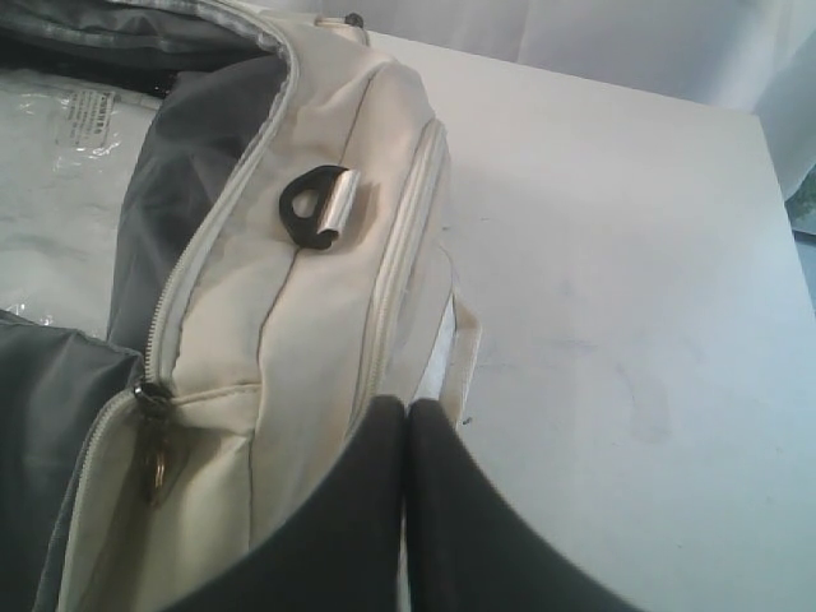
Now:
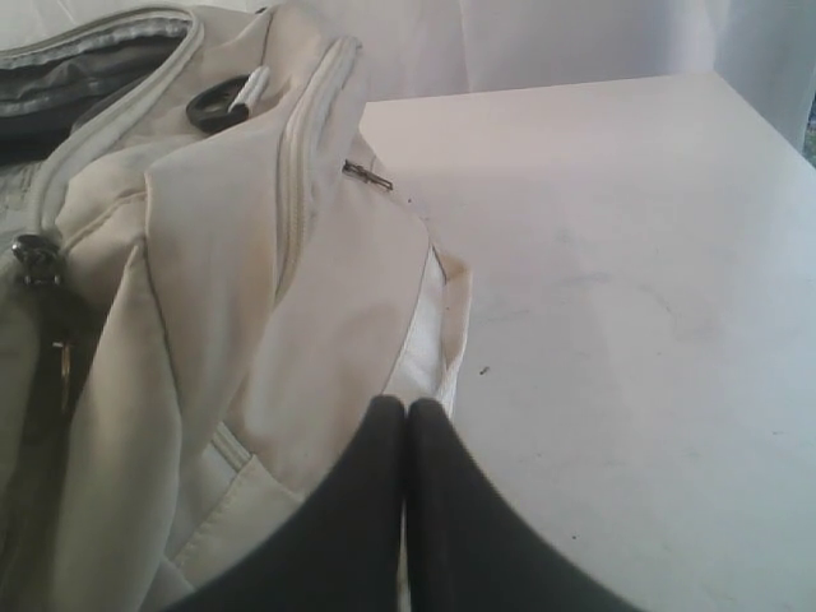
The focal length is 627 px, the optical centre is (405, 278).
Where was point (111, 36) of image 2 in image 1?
[194, 6]
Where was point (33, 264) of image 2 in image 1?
[148, 407]
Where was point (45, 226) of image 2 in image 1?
[163, 375]
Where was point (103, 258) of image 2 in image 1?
[212, 425]
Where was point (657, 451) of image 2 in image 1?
[588, 542]
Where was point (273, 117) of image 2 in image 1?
[364, 273]
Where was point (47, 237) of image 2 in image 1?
[163, 385]
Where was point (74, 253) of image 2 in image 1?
[186, 408]
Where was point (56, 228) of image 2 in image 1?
[172, 380]
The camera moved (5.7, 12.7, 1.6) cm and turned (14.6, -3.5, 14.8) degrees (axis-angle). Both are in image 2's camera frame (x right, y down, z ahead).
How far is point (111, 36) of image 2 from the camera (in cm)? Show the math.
Match in image 1: (194, 6)
Lens distortion: small
With the camera's turn undone = (194, 6) rotated by (-14.6, 3.5, -14.8) degrees = (210, 234)
Parallax in y = 234 − 36 = 198 px
Pixels from centre = 234 − 278 = -44 px
Depth = (focal length × move down − pixels from centre × move ahead) ÷ parallax = (627 × 12.7 − (-44) × 1.6) ÷ 198 = (7962.9 − (-70.4)) ÷ 198 = 8033.3 ÷ 198 = 40.6 cm
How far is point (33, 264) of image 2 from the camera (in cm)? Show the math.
Match in image 1: (148, 407)
Lens distortion: small
With the camera's turn undone = (148, 407) rotated by (-14.6, 3.5, -14.8) degrees = (233, 645)
Parallax in y = 645 − 264 = 381 px
Pixels from centre = 645 − 278 = 367 px
Depth = (focal length × move down − pixels from centre × move ahead) ÷ parallax = (627 × 12.7 − 367 × 1.6) ÷ 381 = (7962.9 − 587.2) ÷ 381 = 7375.7 ÷ 381 = 19.4 cm
